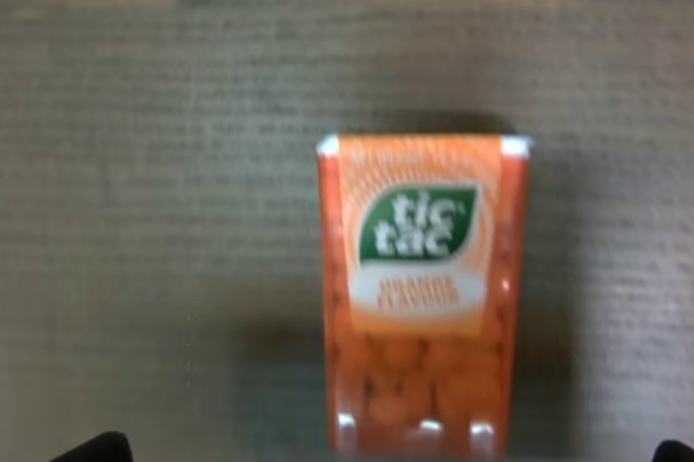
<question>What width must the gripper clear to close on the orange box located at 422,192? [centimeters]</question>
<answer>Approximately 3.6 centimeters</answer>
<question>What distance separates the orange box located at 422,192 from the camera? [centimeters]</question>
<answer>Approximately 9.9 centimeters</answer>
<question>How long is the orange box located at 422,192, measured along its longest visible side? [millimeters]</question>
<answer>Approximately 64 millimeters</answer>
